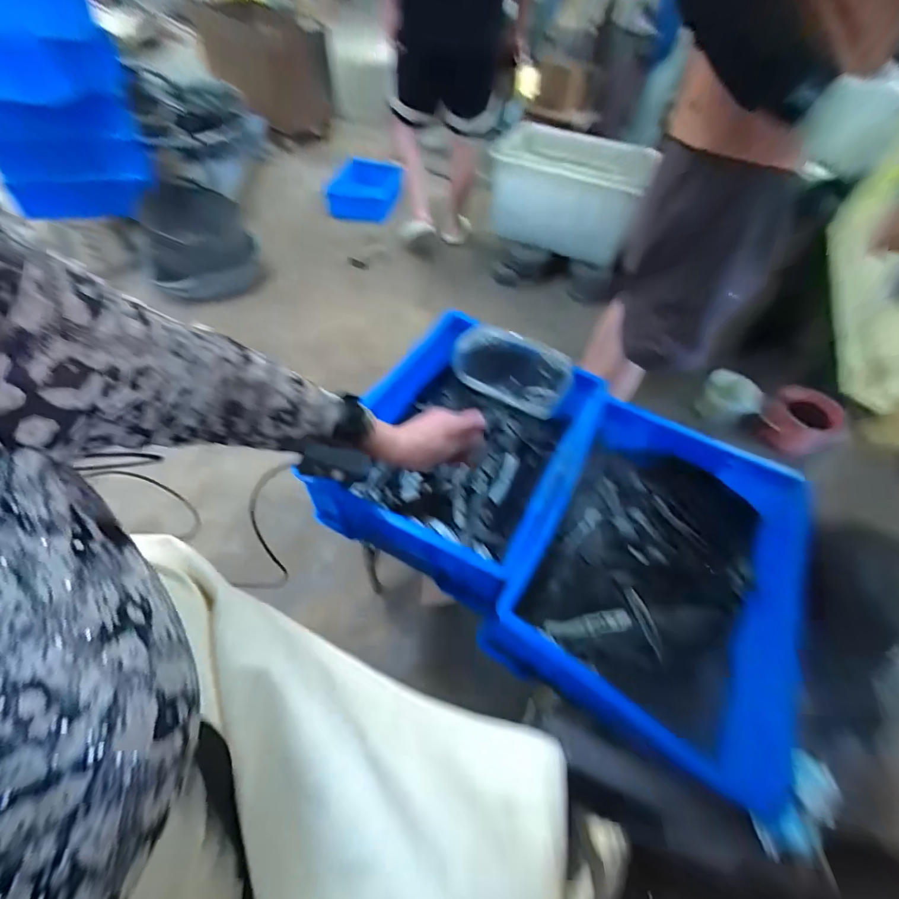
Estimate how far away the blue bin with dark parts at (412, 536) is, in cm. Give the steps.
Edge pixels: (476, 321), (359, 541)
Actual size ≈ 38.1 cm
Apparent size = sqrt((476 - 359)^2 + (541 - 321)^2) = 249 px
Focal length ≈ 420 px
Depth = focal length * actual size / apparent size = 420 * 38.1 / 249 = 64.3 cm
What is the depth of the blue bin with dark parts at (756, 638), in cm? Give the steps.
Edge pixels: (481, 629), (793, 780)
Actual size ≈ 45.7 cm
Apparent size = sqrt((793 - 481)^2 + (780 - 629)^2) = 347 px
Depth = focal length * actual size / apparent size = 420 * 45.7 / 347 = 55.3 cm
